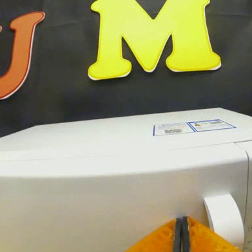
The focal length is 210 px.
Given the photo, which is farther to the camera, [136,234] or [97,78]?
[97,78]

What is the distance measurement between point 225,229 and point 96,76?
471 mm

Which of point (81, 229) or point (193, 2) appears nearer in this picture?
point (81, 229)

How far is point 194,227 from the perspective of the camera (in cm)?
11.2

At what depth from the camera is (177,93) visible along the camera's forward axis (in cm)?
48.9

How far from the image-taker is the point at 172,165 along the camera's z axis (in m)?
0.122

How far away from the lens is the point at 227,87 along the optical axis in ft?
1.533

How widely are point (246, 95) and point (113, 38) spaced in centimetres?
38.6

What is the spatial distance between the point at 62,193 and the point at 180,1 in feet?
1.917

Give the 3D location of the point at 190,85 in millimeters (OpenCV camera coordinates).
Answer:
(156, -116, 483)

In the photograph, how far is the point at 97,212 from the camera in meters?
0.135

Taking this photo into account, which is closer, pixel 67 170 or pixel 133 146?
pixel 67 170

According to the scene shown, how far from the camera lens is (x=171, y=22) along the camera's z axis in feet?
1.559

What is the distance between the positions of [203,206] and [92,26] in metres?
0.539

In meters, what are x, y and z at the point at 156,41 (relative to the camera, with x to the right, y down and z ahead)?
(0.065, -0.245, 0.483)

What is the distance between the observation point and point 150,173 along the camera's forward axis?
0.124 meters

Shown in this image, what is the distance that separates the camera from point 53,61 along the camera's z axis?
0.503 meters
